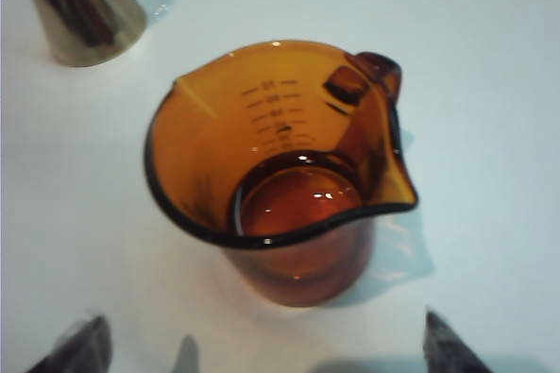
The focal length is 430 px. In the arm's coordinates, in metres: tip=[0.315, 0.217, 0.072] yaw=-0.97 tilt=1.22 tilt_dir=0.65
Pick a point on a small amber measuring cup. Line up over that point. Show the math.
Small amber measuring cup: pixel (282, 175)
Going straight down, the gripper lands at: (294, 364)
Error right in the picture: about -0.004 m
Error up in the picture: about 0.057 m
Picture right, in the arm's axes = (cos(yaw), sin(yaw)) = (cos(-0.97), sin(-0.97)) = (0.565, -0.825)
Picture up, in the arm's axes = (-sin(yaw), cos(yaw)) = (0.825, 0.565)
Move = error right * picture right + error up * picture up = -0.004 * (0.565, -0.825) + 0.057 * (0.825, 0.565) = (0.045, 0.036) m
Goal = tip + move = (0.315, 0.217) + (0.045, 0.036) = (0.360, 0.253) m
Distance to move = sqrt(0.045^2 + 0.036^2) = 0.058 m
Lined up before moving (within 0.02 m)? 0.058 >= 0.02, so no
